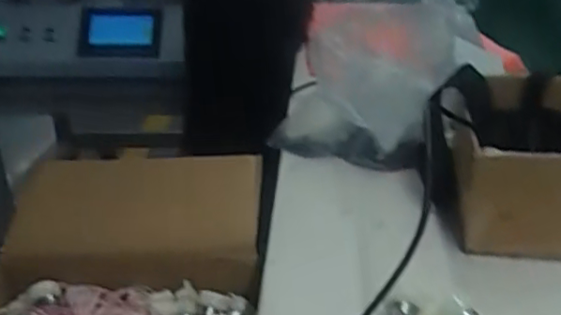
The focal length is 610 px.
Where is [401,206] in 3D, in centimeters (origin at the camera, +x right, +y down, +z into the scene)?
(12.2, 4.9, 59.9)

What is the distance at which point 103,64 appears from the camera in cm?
153.3

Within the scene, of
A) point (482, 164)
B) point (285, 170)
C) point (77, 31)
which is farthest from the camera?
point (77, 31)

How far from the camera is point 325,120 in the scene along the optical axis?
2.421 feet

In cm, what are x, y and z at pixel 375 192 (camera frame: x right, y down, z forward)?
(10.0, 3.7, 62.7)

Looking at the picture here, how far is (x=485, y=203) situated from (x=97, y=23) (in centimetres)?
133.6

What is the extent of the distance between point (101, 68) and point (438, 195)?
1126mm

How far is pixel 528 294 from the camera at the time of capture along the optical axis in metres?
0.506

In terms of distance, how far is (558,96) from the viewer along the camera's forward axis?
24.48 inches

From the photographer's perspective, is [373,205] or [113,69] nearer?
[373,205]

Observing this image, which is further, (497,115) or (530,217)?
(497,115)

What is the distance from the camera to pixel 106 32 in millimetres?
1610

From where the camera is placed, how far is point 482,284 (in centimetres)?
51.6

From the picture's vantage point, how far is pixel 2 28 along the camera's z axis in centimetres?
141.1

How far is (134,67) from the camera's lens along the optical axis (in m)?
1.524

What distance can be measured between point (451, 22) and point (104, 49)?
104.1cm

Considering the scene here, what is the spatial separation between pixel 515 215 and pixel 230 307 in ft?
0.995

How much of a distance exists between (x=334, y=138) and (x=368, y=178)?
0.259 feet

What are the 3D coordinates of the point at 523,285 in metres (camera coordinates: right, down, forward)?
(0.213, 0.112, 0.512)

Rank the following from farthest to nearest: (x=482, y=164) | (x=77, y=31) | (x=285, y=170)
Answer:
(x=77, y=31), (x=285, y=170), (x=482, y=164)

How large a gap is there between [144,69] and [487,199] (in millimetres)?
1161

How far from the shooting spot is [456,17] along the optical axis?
68.1cm
